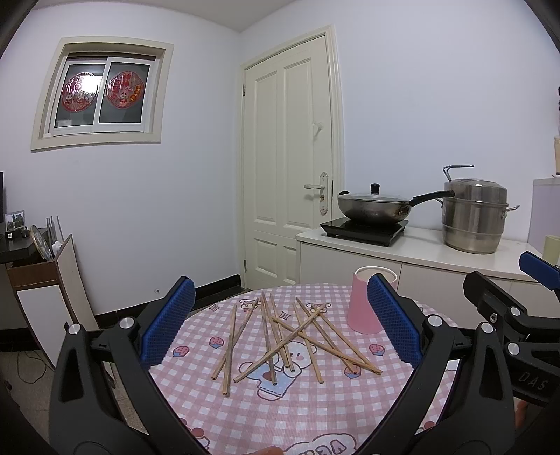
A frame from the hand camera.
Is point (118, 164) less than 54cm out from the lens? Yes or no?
no

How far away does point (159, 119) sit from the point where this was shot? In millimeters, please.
1267mm

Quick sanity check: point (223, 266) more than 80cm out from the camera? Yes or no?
yes

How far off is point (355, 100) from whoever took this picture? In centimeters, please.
103.7cm

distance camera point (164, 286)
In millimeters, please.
1428mm

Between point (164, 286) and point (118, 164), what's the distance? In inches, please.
37.6in

